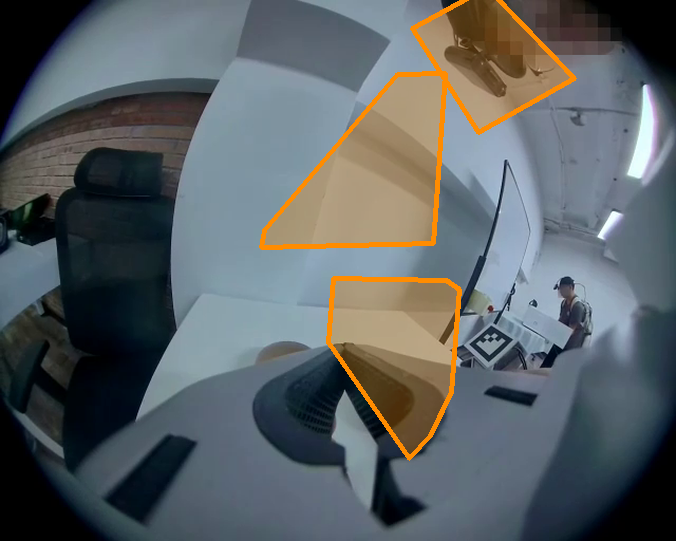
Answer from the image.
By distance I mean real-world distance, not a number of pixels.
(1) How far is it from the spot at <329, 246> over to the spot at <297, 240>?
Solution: approx. 24.2 centimetres
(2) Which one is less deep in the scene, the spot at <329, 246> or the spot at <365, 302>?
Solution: the spot at <329, 246>
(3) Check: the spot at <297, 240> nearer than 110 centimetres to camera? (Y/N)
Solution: Y
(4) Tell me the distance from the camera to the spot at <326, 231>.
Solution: approx. 65.4 centimetres
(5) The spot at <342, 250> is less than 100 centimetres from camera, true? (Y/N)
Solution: Y
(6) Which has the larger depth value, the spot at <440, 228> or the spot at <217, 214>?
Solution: the spot at <440, 228>
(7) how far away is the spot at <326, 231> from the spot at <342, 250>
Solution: approx. 12.0 centimetres
